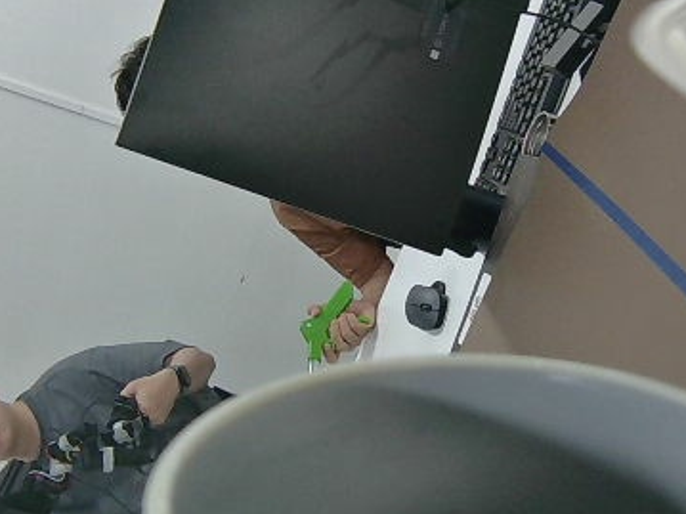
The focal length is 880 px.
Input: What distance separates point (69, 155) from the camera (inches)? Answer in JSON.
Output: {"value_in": 104.2}
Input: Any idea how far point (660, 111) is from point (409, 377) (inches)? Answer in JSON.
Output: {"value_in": 19.4}
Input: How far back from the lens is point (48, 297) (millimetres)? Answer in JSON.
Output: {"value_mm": 2790}
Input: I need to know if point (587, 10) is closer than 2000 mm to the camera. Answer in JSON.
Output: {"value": true}
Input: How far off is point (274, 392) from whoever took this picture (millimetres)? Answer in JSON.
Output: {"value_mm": 149}
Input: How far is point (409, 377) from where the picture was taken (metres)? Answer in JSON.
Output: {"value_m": 0.153}
